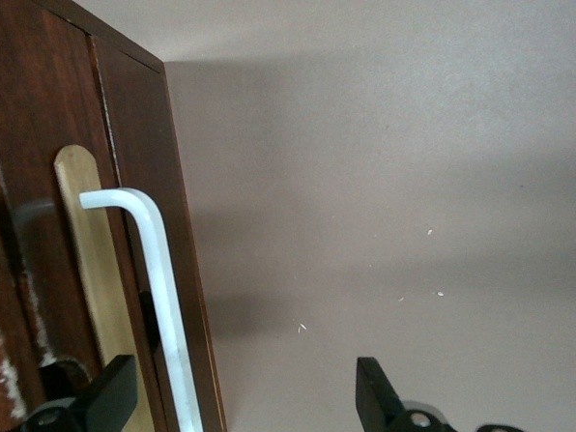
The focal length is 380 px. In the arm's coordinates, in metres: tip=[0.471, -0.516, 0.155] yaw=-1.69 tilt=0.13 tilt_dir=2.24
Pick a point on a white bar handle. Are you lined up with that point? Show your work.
White bar handle: at (132, 200)
Spot straight below the gripper: (275, 273)
Offset right in the picture ≈ -0.049 m
Offset up in the picture ≈ 0.078 m
Picture right, in the arm's axes = (cos(yaw), sin(yaw)) = (cos(-1.69), sin(-1.69)) = (-0.119, -0.993)
Picture up, in the arm's axes = (-sin(yaw), cos(yaw)) = (0.993, -0.119)
Move = offset right × picture right + offset up × picture up = -0.049 × (-0.119, -0.993) + 0.078 × (0.993, -0.119) = (0.083, 0.039) m
New position = tip + move = (0.471, -0.516) + (0.083, 0.039) = (0.554, -0.477) m
Distance to move = √(0.083² + 0.039²) = 0.092 m
Lined up (within 0.02 m)? 0.092 ≥ 0.02, so no
